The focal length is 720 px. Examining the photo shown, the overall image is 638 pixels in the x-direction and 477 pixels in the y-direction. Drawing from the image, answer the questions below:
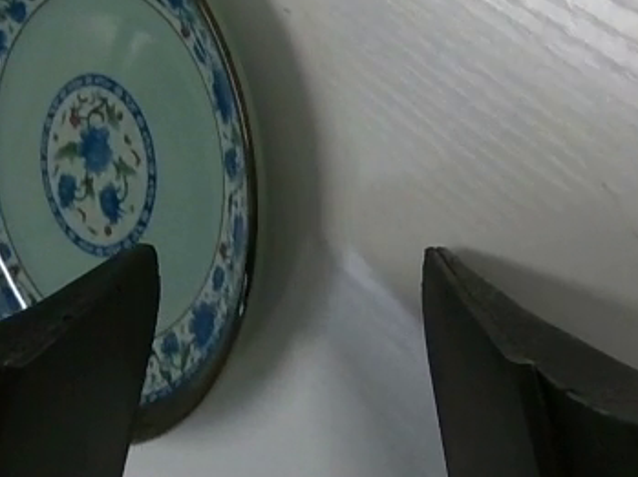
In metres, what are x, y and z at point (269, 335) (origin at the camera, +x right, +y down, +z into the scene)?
(-0.013, 0.024, 0.185)

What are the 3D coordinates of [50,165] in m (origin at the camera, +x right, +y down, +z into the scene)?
(-0.084, -0.023, 0.222)

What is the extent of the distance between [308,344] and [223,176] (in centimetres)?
4.6

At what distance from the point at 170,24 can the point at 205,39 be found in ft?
0.063

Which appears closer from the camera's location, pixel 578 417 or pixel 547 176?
pixel 578 417

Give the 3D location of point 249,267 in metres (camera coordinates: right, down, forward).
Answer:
(-0.015, 0.006, 0.160)

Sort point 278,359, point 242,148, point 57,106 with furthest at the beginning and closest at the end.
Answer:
point 57,106 → point 278,359 → point 242,148

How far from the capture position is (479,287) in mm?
117

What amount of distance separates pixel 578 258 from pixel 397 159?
42 mm

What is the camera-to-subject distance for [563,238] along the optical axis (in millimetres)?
136

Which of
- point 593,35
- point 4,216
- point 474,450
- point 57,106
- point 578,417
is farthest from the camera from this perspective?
point 4,216

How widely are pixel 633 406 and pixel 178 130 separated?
0.459ft

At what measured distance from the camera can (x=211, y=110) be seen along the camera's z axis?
0.177 meters

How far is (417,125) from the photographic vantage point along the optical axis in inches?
5.89

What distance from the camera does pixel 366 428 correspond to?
171 millimetres

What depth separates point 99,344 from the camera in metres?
0.111

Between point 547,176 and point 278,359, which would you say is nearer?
point 547,176

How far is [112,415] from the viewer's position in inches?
4.65

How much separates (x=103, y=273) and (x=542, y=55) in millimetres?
89

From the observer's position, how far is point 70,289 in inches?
4.53

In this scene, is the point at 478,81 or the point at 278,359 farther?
the point at 278,359

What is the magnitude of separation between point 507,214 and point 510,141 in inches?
0.57

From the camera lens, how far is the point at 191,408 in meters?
0.179
